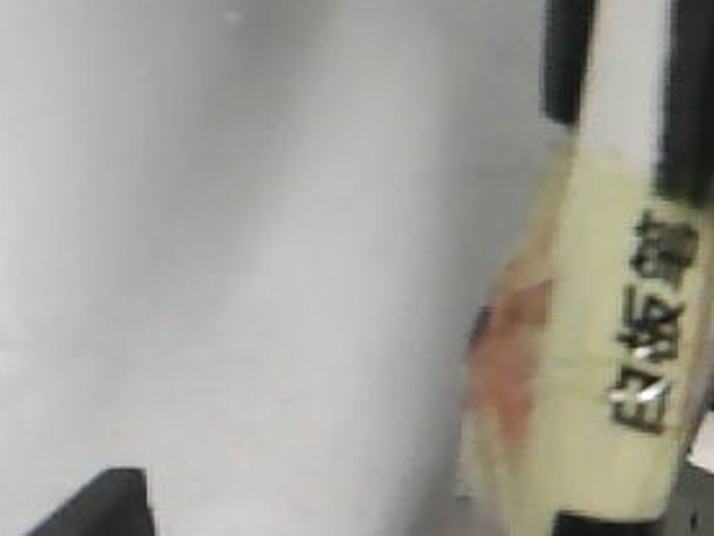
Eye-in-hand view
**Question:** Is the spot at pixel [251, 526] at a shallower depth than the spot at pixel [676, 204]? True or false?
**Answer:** false

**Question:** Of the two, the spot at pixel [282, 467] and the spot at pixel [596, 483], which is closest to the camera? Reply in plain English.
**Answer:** The nearer to the camera, of the spot at pixel [282, 467] and the spot at pixel [596, 483], is the spot at pixel [596, 483].

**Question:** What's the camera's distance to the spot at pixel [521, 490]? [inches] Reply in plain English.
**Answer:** Relative to the camera, the spot at pixel [521, 490] sits at a depth of 4.7 inches.

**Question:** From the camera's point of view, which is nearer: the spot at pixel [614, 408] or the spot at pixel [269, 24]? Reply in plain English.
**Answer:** Of the two, the spot at pixel [614, 408] and the spot at pixel [269, 24], the one nearest the camera is the spot at pixel [614, 408].

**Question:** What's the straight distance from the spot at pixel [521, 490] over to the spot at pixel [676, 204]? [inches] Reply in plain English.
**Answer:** The 3D distance between the spot at pixel [521, 490] and the spot at pixel [676, 204] comes to 1.2 inches.

